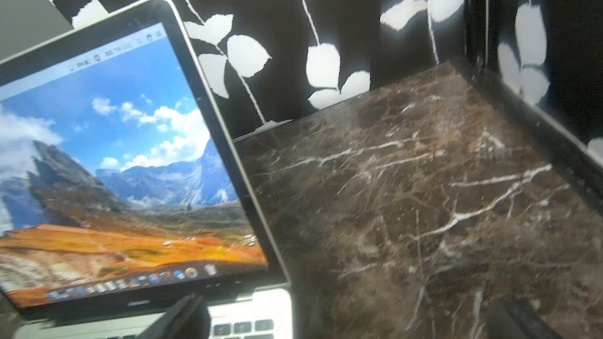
Sideways adjustment for the laptop @ x=100, y=206, in inches? Roughly is fine. Digits only. Use signs: + is right.
=> -8
depth from camera for the laptop @ x=100, y=206
[inches] Roughly is fine. Digits only.
=> 9
